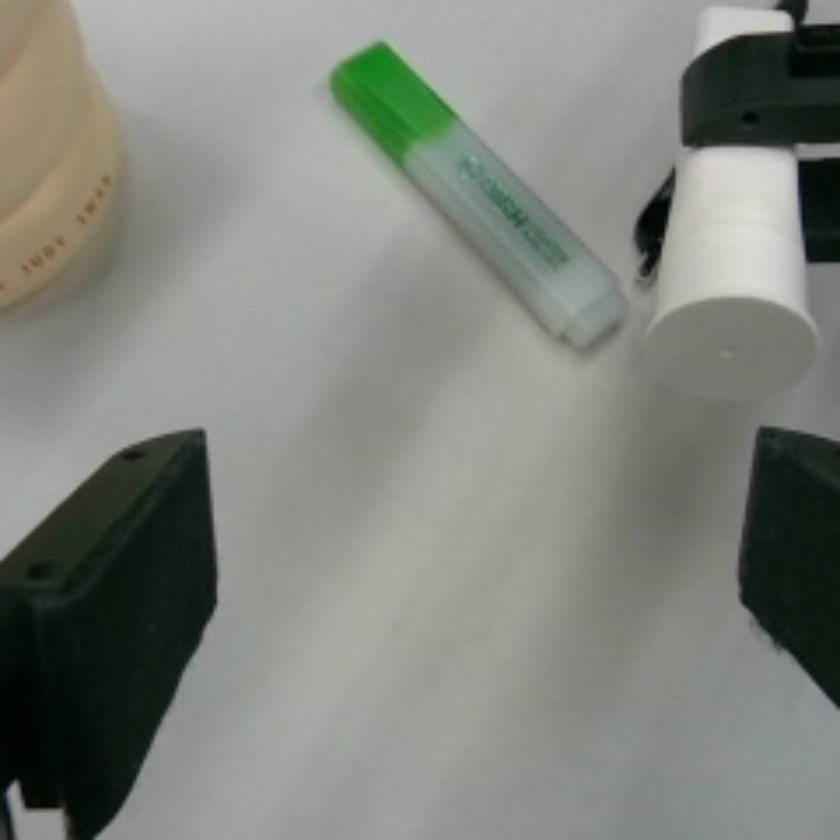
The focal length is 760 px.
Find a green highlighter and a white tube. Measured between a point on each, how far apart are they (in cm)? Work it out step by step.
Green highlighter: at (558, 274), depth ≈ 22.5 cm
White tube: at (733, 334), depth ≈ 14.8 cm
Gap across the image ≈ 3.3 cm
Depth gap = 22.5 - 14.8 = 7.7 cm
Distance = √(gap across the image² + depth gap²) = √(3.3² + 7.7²) = 8.4 cm
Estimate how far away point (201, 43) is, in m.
0.261
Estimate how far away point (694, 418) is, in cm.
22.9
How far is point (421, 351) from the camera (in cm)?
22.9
